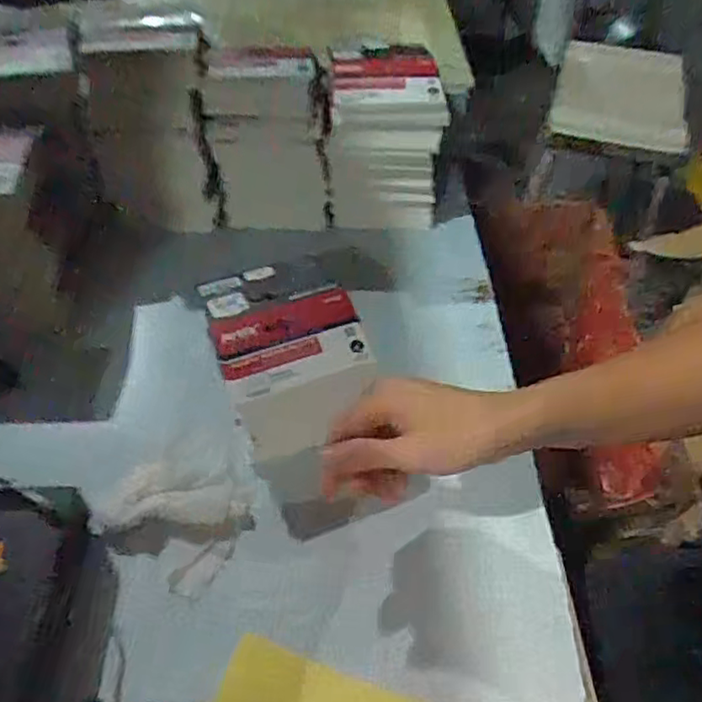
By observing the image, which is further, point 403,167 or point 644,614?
point 403,167

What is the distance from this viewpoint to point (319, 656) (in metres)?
0.38

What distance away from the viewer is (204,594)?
40.2cm

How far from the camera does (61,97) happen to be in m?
0.55

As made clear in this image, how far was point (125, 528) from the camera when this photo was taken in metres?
0.42

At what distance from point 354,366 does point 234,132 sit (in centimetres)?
26.5

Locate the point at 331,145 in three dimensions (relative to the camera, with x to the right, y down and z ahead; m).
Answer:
(-0.019, -0.193, 0.589)

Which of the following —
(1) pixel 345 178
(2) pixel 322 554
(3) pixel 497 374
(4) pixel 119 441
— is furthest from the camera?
(1) pixel 345 178

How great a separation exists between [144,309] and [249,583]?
0.27m

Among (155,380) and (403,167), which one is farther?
(403,167)

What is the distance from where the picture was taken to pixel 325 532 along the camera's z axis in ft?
1.43

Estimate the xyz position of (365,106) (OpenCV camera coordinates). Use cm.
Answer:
(1.3, -22.3, 57.2)

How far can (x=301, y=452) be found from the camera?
1.515ft

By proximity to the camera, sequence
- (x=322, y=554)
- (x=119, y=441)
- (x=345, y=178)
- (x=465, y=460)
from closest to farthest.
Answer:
(x=465, y=460) < (x=322, y=554) < (x=119, y=441) < (x=345, y=178)

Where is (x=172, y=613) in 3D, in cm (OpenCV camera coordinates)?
(-11.2, 16.4, 39.4)

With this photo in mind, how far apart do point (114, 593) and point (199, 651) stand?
0.220 ft

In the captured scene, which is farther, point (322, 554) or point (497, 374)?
point (497, 374)

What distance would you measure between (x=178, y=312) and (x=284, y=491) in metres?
0.20

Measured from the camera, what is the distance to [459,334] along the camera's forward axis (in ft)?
1.84

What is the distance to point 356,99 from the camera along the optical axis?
1.872 feet

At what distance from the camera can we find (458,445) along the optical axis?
363 mm

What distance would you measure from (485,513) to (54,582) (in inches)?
11.13

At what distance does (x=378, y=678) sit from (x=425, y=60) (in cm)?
50.7
